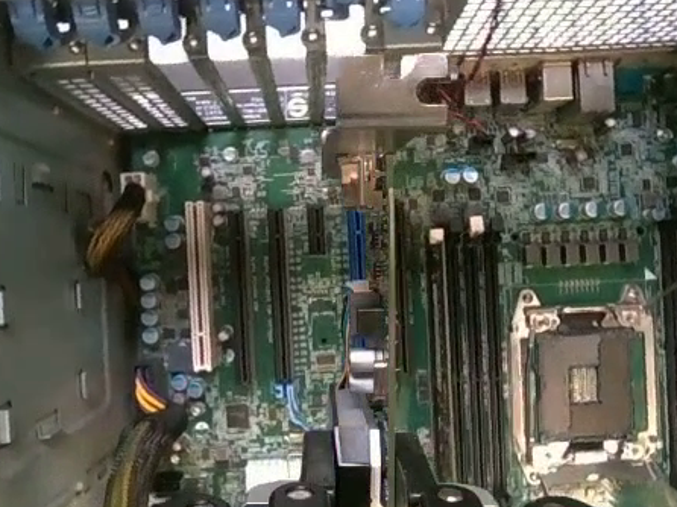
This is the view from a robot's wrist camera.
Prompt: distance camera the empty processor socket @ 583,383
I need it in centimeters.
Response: 31.4 cm

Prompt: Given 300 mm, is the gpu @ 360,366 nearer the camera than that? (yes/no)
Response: yes

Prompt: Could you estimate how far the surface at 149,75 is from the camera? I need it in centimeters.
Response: 21.9 cm

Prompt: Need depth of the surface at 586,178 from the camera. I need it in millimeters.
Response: 317 mm

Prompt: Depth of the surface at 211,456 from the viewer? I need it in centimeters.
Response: 30.7 cm

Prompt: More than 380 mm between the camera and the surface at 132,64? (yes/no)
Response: no

